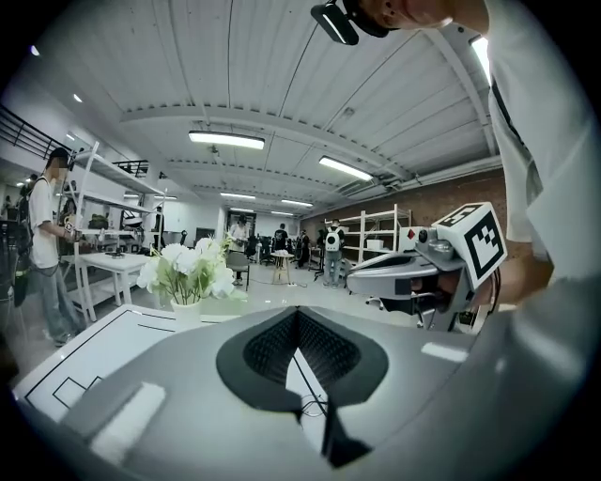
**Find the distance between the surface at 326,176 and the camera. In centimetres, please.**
379cm

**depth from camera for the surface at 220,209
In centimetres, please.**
510cm

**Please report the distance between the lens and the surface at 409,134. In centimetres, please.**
166cm

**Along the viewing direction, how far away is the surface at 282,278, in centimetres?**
391cm

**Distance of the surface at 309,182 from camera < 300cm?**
no

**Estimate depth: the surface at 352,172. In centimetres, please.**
259cm

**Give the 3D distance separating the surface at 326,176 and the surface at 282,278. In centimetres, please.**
319cm

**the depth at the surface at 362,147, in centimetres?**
226cm

